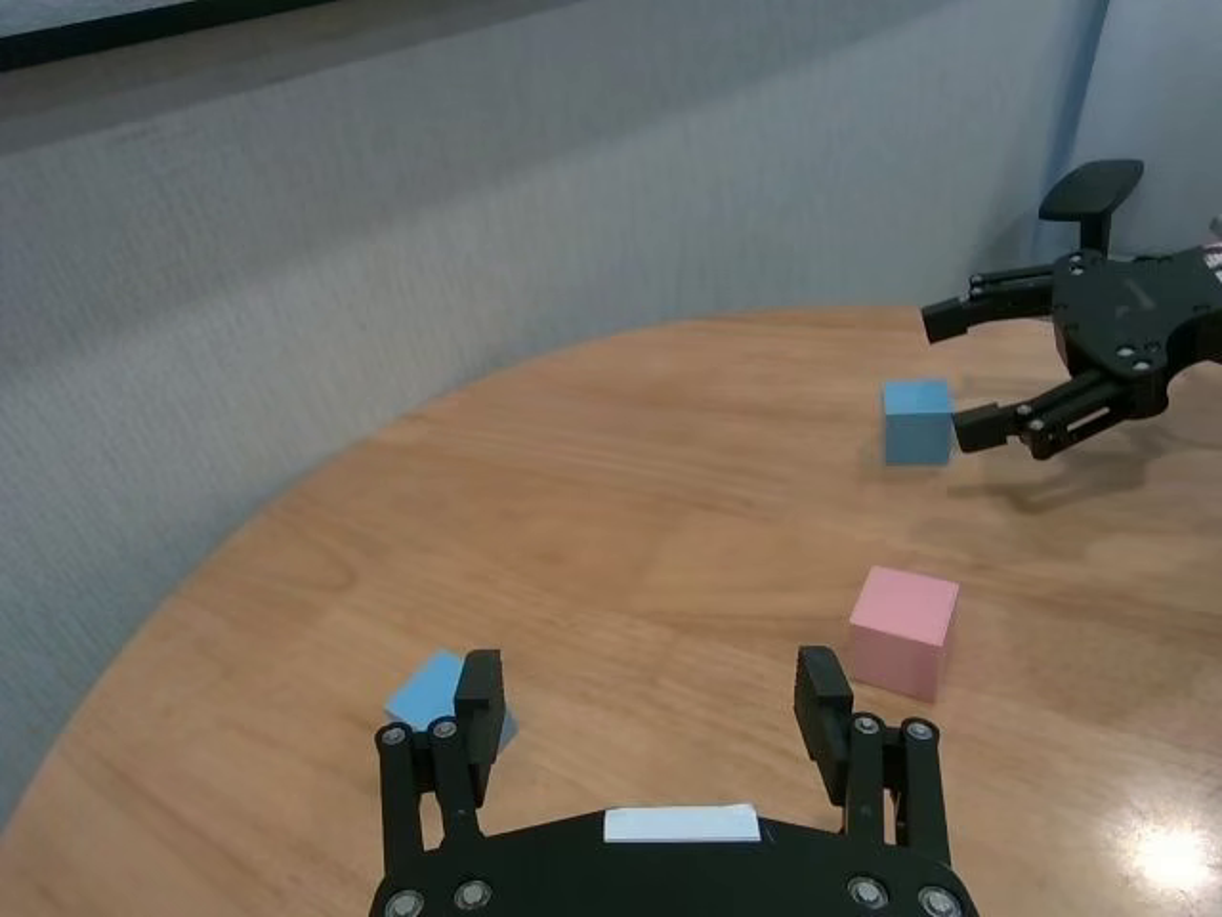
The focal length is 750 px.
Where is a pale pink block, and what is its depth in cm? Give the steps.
Position in the image: (905, 610)
Opposite edges: (887, 689), (910, 574)
Size in pixels = √((910 − 887)² + (689 − 574)²) = 117 px
Real size ≈ 4.1 cm
Distance from the camera = focal length × real size / size in pixels = 750 × 4.1 / 117 = 26.3 cm
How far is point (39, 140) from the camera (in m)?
0.337
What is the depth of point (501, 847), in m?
0.105
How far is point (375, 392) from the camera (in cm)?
49.4
